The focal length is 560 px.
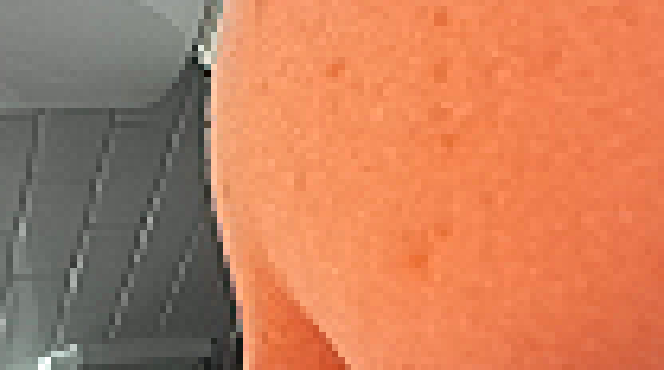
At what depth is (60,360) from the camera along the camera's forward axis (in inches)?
33.69

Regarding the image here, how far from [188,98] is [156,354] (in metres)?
0.470

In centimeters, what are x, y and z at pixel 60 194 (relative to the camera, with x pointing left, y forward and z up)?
(34.2, 70.6, -1.2)

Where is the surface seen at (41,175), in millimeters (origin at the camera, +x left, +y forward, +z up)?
(352, 676, 12)

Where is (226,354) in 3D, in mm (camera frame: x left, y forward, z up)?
(196, 1053, -315)

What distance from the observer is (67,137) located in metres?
0.666

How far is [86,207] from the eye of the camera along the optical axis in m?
0.736

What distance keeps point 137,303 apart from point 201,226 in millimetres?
164

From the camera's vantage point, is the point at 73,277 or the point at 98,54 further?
the point at 73,277

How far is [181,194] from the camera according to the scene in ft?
2.660

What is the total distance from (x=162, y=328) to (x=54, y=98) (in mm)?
608

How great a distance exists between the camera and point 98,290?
83.0 cm

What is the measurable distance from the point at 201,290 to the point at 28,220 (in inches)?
12.75

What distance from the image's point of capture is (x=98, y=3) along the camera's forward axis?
394mm

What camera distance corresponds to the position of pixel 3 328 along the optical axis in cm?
77.8

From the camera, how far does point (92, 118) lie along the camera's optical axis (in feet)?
2.191

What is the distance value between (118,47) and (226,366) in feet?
2.509

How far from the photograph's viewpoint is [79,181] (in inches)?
27.93

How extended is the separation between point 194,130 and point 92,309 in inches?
12.88
